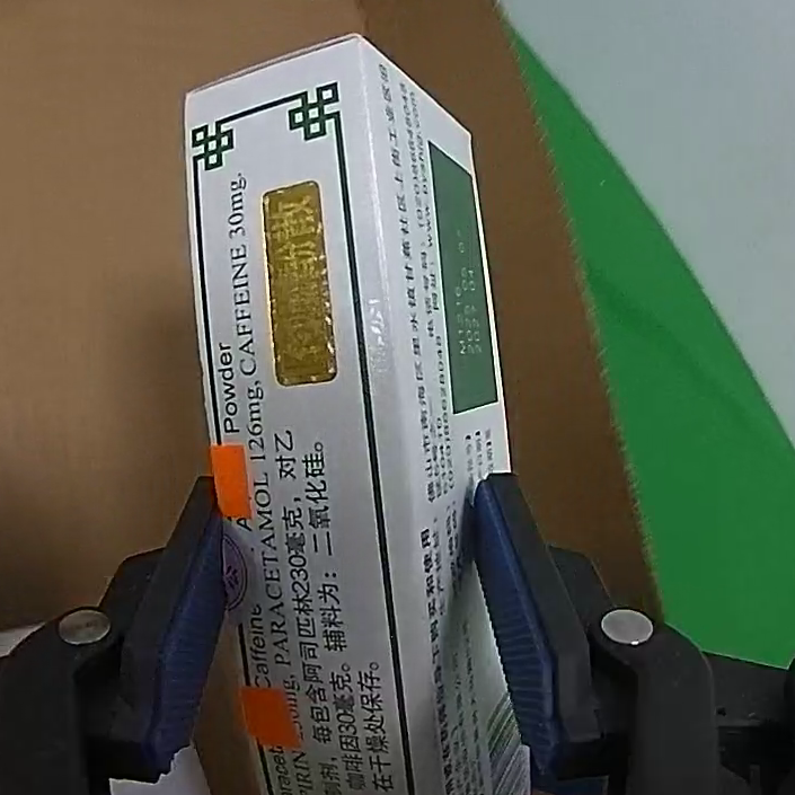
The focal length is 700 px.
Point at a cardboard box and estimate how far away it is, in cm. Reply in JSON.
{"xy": [342, 266], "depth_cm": 10.5}
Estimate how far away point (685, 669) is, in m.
0.07
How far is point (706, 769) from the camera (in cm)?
5.1
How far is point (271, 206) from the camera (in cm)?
11.0
